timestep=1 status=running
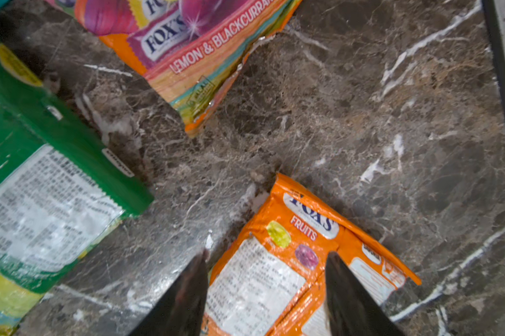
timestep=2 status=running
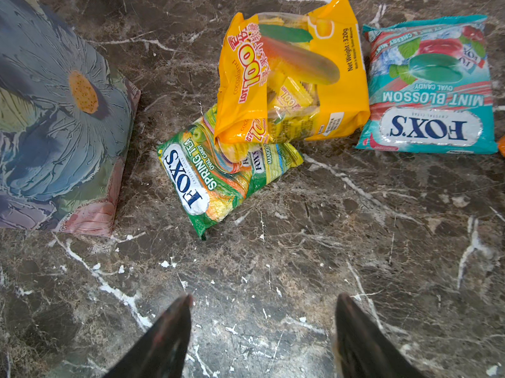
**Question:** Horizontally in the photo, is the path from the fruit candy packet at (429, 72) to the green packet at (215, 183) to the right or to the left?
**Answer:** left

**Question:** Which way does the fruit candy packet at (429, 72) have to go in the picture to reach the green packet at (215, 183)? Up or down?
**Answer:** down

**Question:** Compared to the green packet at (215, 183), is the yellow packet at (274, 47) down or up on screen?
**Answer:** up

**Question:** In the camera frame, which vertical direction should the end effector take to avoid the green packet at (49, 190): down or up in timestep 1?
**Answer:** down

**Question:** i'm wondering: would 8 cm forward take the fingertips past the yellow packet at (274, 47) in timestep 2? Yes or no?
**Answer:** no

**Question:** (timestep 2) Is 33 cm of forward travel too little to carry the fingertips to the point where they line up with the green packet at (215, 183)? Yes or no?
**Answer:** no

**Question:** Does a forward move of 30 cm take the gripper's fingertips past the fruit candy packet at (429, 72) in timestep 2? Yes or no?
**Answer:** yes

